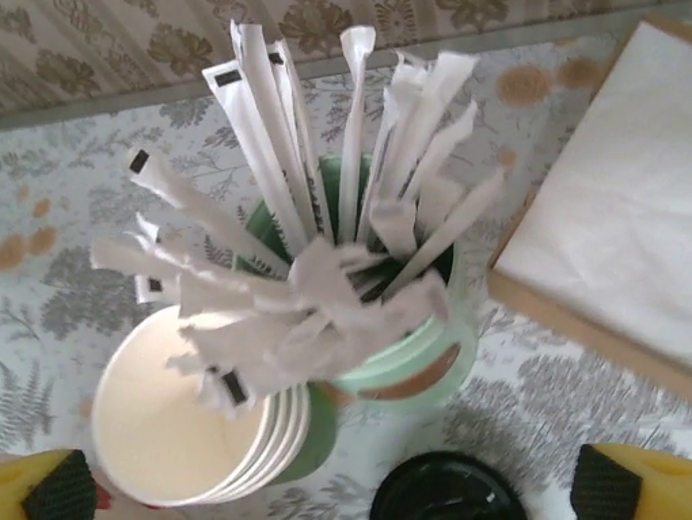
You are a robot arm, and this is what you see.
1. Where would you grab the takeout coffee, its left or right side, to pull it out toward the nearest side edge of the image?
left
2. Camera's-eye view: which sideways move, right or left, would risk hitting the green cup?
right
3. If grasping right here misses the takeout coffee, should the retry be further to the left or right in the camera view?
left
